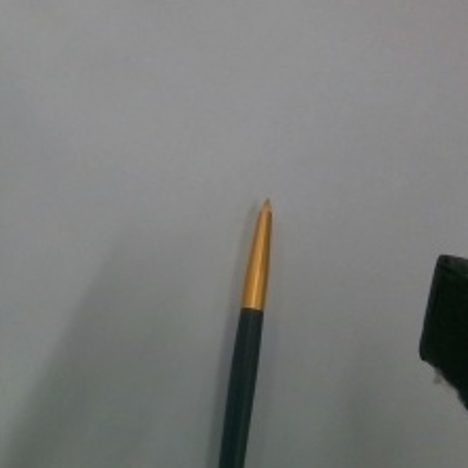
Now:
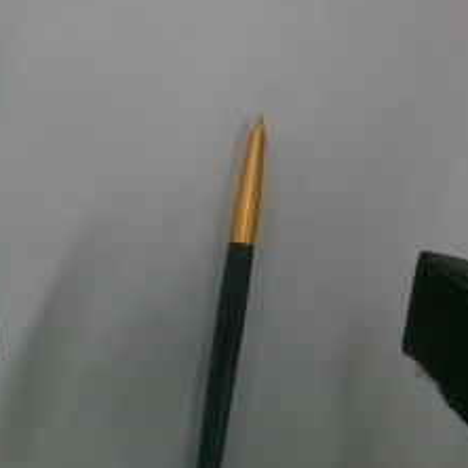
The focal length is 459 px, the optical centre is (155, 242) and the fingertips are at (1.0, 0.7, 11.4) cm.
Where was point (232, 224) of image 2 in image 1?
[244, 292]
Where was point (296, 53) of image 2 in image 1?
[298, 148]
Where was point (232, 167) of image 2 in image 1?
[243, 239]
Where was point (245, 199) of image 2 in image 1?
[255, 270]
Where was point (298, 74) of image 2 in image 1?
[300, 165]
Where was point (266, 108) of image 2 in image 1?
[273, 192]
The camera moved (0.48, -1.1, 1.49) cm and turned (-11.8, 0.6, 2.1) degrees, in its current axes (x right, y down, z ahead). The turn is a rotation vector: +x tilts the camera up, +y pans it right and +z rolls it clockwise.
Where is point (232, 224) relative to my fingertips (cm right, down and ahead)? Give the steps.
Same point in image 1: (244, 292)
Lens distortion: small
Corrected for the turn = (244, 292) rotated by (11.8, -0.6, -2.1) degrees = (239, 194)
Parallax in y = 194 - 224 = -30 px
Pixels from centre = 194 - 242 = -48 px
Depth = (focal length * move down - pixels from centre * move ahead) / parallax = (459 * (-1.1) - (-48) * 1.49) / (-30) = (-504.9 - (-71.52)) / (-30) = -433.38 / (-30) = 14.4 cm
Right of the camera = (x - centre x) * depth / focal length = (232 - 155) * 14.4 / 459 = 2.4 cm
Down from the camera = (y - centre y) * depth / focal length = (224 - 242) * 14.4 / 459 = -0.6 cm
Offset = (right, down, depth) - fingertips = (2.4, -0.6, 14.4) - (1.0, 0.7, 11.4) = (1.4, -1.3, 3.0) cm
Would the fingertips close on that exact spot? no
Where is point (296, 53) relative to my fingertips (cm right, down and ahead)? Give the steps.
Same point in image 1: (298, 148)
Lens distortion: small
Corrected for the turn = (298, 148) rotated by (11.8, -0.6, -2.1) degrees = (297, 39)
Parallax in y = 39 - 53 = -14 px
Pixels from centre = 39 - 242 = -203 px
Depth = (focal length * move down - pixels from centre * move ahead) / parallax = (459 * (-1.1) - (-203) * 1.49) / (-14) = (-504.9 - (-302.47)) / (-14) = -202.43 / (-14) = 14.5 cm
Right of the camera = (x - centre x) * depth / focal length = (296 - 155) * 14.5 / 459 = 4.5 cm
Down from the camera = (y - centre y) * depth / focal length = (53 - 242) * 14.5 / 459 = -6.0 cm
Offset = (right, down, depth) - fingertips = (4.5, -6.0, 14.5) - (1.0, 0.7, 11.4) = (3.5, -6.7, 3.1) cm
Would the fingertips close on that exact spot? no
